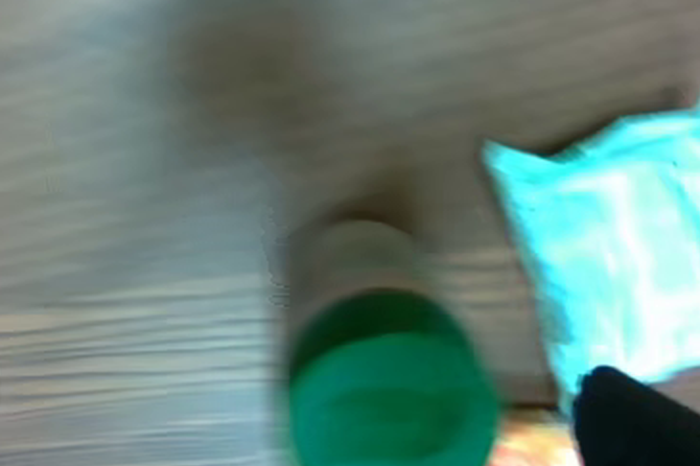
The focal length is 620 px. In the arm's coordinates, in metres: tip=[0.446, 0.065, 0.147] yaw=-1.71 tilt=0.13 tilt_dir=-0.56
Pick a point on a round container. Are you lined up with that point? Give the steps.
Round container: at (390, 388)
Where the gripper would land: (264, 137)
Gap right in the picture ≈ 0.028 m
Gap up in the picture ≈ -0.035 m
Picture right, in the arm's axes = (cos(yaw), sin(yaw)) = (cos(-1.71), sin(-1.71)) = (-0.139, -0.990)
Picture up, in the arm's axes = (-sin(yaw), cos(yaw)) = (0.990, -0.139)
Move = gap right × picture right + gap up × picture up = 0.028 × (-0.139, -0.990) + (-0.035) × (0.990, -0.139) = (-0.039, -0.023) m
New position = tip + move = (0.446, 0.065) + (-0.039, -0.023) = (0.407, 0.042) m
Length of the move = √((-0.039)² + (-0.023)²) = 0.045 m
Lined up (within 0.02 m)? 0.045 ≥ 0.02, so no
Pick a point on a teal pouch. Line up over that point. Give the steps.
Teal pouch: at (620, 208)
Where the gripper would land: (264, 137)
Gap right in the picture ≈ 0.131 m
Gap up in the picture ≈ -0.021 m
Picture right, in the arm's axes = (cos(yaw), sin(yaw)) = (cos(-1.71), sin(-1.71)) = (-0.139, -0.990)
Picture up, in the arm's axes = (-sin(yaw), cos(yaw)) = (0.990, -0.139)
Move = gap right × picture right + gap up × picture up = 0.131 × (-0.139, -0.990) + (-0.021) × (0.990, -0.139) = (-0.039, -0.127) m
New position = tip + move = (0.446, 0.065) + (-0.039, -0.127) = (0.407, -0.062) m
Length of the move = √((-0.039)² + (-0.127)²) = 0.133 m
Already lined up (within 0.02 m)? 0.133 ≥ 0.02, so no
